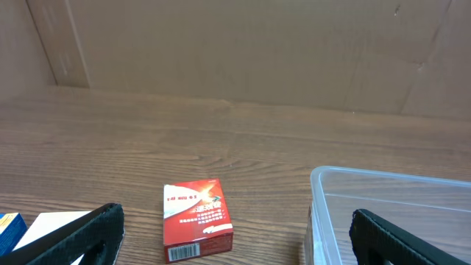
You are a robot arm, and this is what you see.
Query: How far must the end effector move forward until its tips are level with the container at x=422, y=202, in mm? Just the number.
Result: 117
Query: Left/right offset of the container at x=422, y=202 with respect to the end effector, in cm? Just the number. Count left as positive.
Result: -19.2
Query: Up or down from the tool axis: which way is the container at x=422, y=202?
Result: down
